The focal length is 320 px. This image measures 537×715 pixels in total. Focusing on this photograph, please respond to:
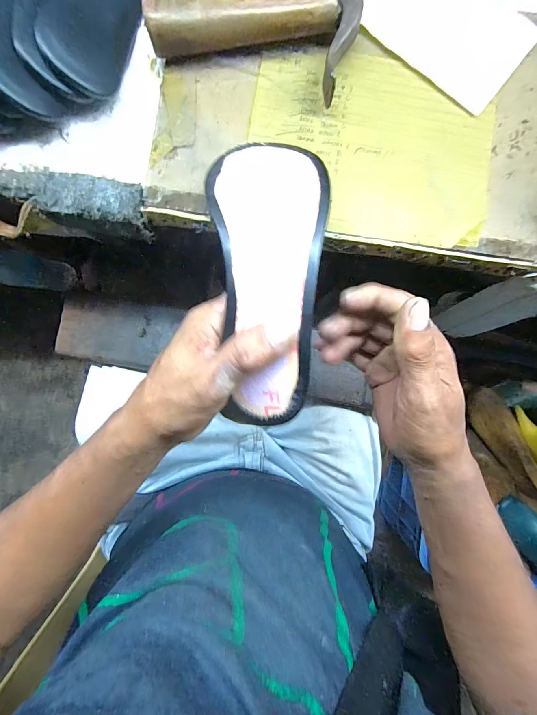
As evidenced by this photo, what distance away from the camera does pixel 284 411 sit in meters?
0.214

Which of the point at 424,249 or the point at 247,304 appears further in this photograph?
the point at 424,249

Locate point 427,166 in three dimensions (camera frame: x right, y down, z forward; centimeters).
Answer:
(13.9, -16.8, 27.8)

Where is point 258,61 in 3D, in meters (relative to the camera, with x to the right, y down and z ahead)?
(-0.009, -0.257, 0.276)

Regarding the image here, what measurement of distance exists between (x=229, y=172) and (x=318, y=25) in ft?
0.531

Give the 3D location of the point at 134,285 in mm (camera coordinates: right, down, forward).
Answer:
(-170, -90, 404)

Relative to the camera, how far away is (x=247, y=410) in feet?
0.724

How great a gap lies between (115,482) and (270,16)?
1.250ft

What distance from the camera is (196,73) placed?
0.897 feet

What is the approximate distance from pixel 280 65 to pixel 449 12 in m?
0.165

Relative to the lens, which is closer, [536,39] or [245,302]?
[245,302]

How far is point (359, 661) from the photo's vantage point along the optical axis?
0.804 ft

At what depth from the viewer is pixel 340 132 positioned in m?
0.277

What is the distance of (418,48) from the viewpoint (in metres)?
0.282

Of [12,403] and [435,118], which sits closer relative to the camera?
[435,118]

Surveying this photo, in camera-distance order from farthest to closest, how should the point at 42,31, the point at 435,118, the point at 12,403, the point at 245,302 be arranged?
the point at 12,403
the point at 435,118
the point at 42,31
the point at 245,302

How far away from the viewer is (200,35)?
0.825ft

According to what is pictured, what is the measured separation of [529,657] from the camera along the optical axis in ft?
0.765

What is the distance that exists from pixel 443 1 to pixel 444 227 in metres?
0.214

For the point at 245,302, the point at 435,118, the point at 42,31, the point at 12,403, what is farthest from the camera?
the point at 12,403

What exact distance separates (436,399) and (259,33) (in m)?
0.321

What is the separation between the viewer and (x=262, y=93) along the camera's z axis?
0.904 ft

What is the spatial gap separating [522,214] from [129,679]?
0.452 metres
